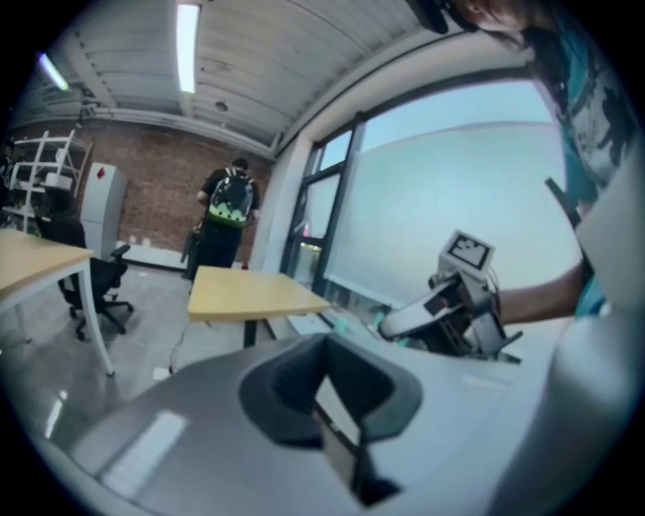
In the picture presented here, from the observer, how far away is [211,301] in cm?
44.5

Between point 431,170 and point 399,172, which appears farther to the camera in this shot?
point 399,172

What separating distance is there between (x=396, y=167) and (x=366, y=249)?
0.658 meters

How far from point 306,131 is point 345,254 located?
1764mm

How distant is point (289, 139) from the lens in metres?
2.049

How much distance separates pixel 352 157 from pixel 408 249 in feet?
3.092

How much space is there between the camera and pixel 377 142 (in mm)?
1094

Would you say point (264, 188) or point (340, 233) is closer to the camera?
point (340, 233)

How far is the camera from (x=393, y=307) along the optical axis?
2.953 ft

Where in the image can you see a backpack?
[227,207]

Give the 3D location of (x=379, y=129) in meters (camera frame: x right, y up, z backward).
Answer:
(0.503, 1.151, -1.083)

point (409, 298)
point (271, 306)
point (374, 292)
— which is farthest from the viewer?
point (374, 292)

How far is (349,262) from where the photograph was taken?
3.997 feet

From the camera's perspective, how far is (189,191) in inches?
76.45

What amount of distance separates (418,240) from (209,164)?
317.3 centimetres

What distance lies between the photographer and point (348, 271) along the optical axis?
121.9 centimetres

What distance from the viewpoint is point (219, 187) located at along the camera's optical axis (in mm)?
1040

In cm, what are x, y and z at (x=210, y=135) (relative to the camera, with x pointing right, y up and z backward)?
(-196.4, 211.5, -183.9)
